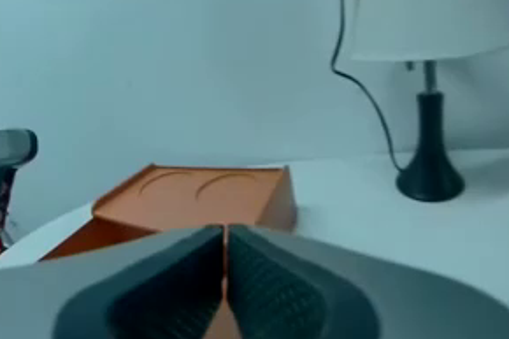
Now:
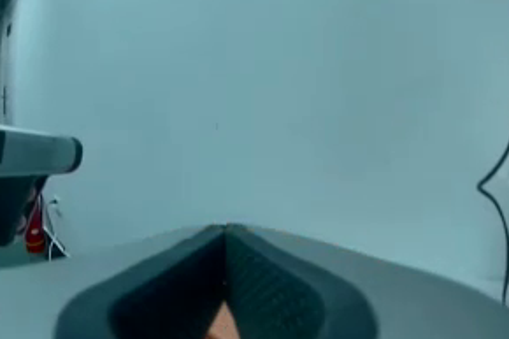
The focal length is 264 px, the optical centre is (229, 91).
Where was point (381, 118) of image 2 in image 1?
[260, 42]
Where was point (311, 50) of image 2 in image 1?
out of view
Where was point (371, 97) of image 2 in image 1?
[248, 27]
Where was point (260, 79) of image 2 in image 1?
[157, 34]
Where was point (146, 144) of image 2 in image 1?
[74, 124]
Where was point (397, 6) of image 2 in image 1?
out of view
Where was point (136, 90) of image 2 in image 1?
[52, 76]
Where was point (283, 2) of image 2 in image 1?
out of view
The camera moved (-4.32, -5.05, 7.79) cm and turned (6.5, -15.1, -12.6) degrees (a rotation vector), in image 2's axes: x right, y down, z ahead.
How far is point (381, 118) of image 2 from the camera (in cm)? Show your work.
Match in image 1: (260, 42)
Lens distortion: too large to triangulate
Depth by eye: about 38.3 cm
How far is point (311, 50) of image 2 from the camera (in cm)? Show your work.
Match in image 1: out of view, so can't triangulate
Depth by eye: about 45.6 cm
